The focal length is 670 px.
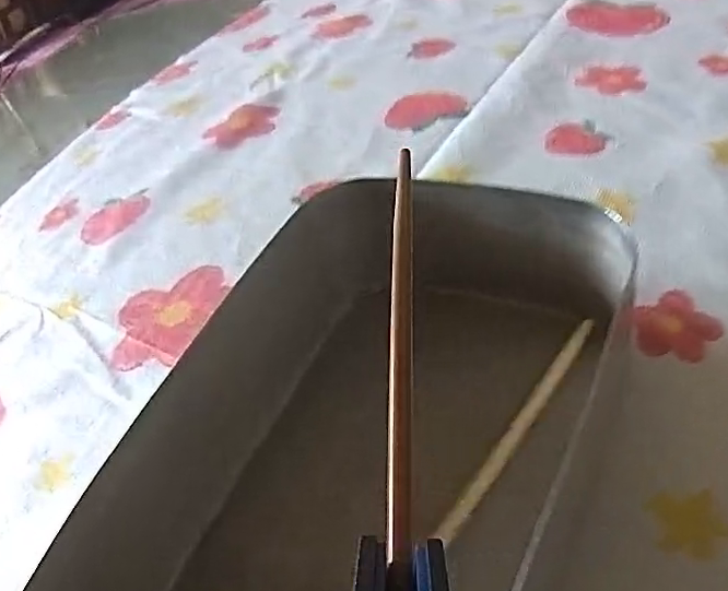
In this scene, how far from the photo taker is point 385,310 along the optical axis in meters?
0.27

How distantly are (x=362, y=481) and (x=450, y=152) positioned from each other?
201mm

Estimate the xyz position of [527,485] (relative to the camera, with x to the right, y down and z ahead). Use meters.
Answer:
(0.051, 0.059, 0.201)

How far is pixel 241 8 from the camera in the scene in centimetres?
69.1

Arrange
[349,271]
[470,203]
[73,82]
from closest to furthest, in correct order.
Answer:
1. [470,203]
2. [349,271]
3. [73,82]

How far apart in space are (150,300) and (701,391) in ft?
0.83

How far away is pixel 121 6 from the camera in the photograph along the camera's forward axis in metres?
1.43

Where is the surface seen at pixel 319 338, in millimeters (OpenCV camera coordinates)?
(-18, 17, 267)

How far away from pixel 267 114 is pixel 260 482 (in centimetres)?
29.3

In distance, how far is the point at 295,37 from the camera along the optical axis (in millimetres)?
559

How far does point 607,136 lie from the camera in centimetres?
33.7

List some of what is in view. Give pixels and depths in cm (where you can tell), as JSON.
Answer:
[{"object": "pale chopstick", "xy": [514, 440], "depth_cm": 21.3}, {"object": "metal tray", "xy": [175, 424], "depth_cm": 20.2}, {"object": "dark brown chopstick", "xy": [401, 358]}]

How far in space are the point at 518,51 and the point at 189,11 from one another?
476mm

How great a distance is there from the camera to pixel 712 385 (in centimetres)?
21.1

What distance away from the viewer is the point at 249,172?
15.51 inches

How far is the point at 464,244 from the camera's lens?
0.25 m

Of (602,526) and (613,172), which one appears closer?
(602,526)

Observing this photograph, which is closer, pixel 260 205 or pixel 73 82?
pixel 260 205
